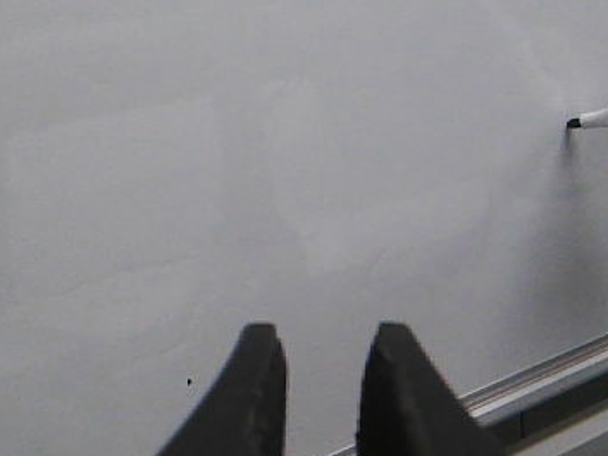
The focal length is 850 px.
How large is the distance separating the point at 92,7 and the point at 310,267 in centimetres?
13.2

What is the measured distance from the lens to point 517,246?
0.386 m

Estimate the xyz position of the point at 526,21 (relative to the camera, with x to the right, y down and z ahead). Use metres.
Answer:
(0.093, -0.086, 0.346)

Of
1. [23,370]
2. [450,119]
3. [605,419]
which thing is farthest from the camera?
[605,419]

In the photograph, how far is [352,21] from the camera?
313mm

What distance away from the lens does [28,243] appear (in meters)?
0.293

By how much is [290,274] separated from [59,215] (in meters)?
0.093

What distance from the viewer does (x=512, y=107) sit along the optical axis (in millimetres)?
358

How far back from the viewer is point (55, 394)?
316 millimetres

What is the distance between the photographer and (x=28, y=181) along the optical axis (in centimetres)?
28.6

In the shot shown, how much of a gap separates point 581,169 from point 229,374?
323 mm

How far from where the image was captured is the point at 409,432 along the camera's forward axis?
0.086m

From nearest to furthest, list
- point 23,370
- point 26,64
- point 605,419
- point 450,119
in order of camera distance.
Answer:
point 26,64
point 23,370
point 450,119
point 605,419

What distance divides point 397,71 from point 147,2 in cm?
10.2

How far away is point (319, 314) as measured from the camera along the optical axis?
351 millimetres

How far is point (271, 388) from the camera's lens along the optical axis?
0.312ft

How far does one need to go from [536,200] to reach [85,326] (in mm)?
202

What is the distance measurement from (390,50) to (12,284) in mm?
161

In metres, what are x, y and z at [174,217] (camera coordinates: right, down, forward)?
(-0.047, -0.004, 0.311)

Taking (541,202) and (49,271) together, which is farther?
(541,202)

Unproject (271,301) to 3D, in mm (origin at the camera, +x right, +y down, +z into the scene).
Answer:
(-13, 29, 340)

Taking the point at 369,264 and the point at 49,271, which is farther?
the point at 369,264

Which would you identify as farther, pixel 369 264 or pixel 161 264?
pixel 369 264
